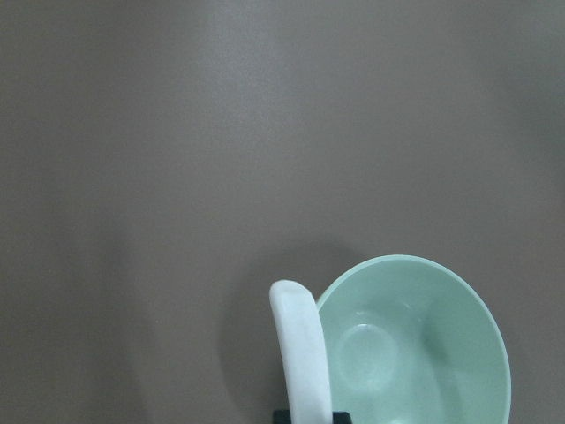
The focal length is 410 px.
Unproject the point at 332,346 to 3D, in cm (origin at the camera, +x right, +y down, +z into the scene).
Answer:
(3.2, 8.6, 26.6)

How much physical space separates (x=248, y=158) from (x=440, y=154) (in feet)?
0.54

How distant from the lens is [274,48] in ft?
1.07

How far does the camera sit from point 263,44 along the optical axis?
1.064 ft

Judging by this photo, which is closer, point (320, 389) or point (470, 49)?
point (320, 389)

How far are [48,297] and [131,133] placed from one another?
4.52 inches

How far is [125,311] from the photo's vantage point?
249 millimetres

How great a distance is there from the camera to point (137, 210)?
0.872ft

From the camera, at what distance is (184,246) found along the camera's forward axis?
268 millimetres

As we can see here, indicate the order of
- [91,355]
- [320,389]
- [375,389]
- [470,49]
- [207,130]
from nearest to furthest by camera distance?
[320,389]
[91,355]
[375,389]
[207,130]
[470,49]

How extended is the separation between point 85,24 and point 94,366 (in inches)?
9.04

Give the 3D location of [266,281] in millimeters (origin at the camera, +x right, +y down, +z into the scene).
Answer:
(-11, 45, 277)

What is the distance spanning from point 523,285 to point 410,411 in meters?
0.15

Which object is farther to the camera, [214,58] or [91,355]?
[214,58]

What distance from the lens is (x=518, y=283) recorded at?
333 millimetres

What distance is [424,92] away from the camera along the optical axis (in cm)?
35.7

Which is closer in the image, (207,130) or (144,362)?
(144,362)

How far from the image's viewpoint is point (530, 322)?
32.7 centimetres

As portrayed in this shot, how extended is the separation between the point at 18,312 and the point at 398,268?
22.4 centimetres

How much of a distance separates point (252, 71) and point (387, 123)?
117mm

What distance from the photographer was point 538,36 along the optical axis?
41.8cm

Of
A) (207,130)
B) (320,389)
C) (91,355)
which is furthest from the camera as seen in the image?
(207,130)

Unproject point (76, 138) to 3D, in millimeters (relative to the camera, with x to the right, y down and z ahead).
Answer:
(-134, -50, 267)
